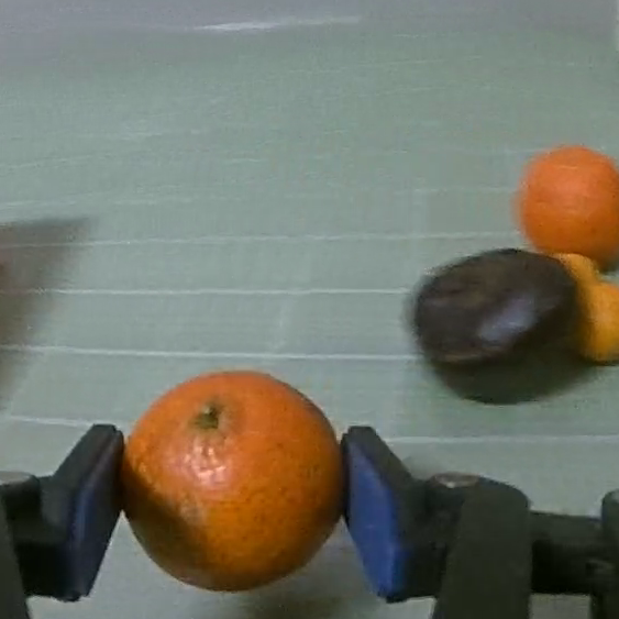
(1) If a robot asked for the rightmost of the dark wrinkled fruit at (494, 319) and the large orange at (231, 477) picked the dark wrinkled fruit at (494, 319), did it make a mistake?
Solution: no
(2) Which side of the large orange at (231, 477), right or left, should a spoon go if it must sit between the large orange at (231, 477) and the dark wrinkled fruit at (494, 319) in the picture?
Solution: right
